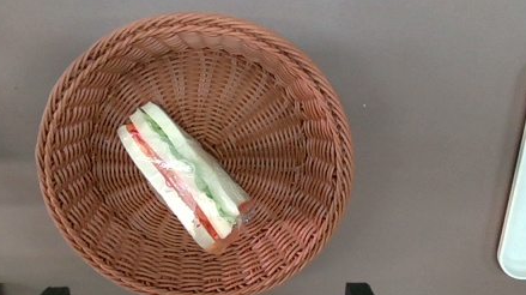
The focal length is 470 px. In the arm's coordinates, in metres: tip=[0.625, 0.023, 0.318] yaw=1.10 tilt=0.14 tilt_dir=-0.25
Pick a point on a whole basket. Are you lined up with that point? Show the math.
Whole basket: at (234, 84)
Where the gripper would land: (215, 81)
Gap right in the image ≈ 0.018 m
Gap up in the image ≈ -0.003 m
Image right, in the arm's axes = (cos(yaw), sin(yaw)) = (cos(1.10), sin(1.10)) = (0.454, 0.891)
Image up, in the arm's axes = (-sin(yaw), cos(yaw)) = (-0.891, 0.454)
Move = gap right × image right + gap up × image up = 0.018 × (0.454, 0.891) + (-0.003) × (-0.891, 0.454) = (0.011, 0.015) m
Target = tip + move = (0.625, 0.023) + (0.011, 0.015) = (0.636, 0.038) m
Length of the move = √(0.011² + 0.015²) = 0.019 m
Lined up (within 0.02 m)? 0.019 < 0.02, so yes
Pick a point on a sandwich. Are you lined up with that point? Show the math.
Sandwich: at (207, 203)
Where the gripper would land: (215, 81)
Gap right in the image ≈ -0.007 m
Gap up in the image ≈ -0.079 m
Image right, in the arm's axes = (cos(yaw), sin(yaw)) = (cos(1.10), sin(1.10)) = (0.454, 0.891)
Image up, in the arm's axes = (-sin(yaw), cos(yaw)) = (-0.891, 0.454)
Move = gap right × image right + gap up × image up = -0.007 × (0.454, 0.891) + (-0.079) × (-0.891, 0.454) = (0.067, -0.042) m
Target = tip + move = (0.625, 0.023) + (0.067, -0.042) = (0.692, -0.019) m
Length of the move = √(0.067² + (-0.042)²) = 0.079 m
Lined up (within 0.02 m)? 0.079 ≥ 0.02, so no
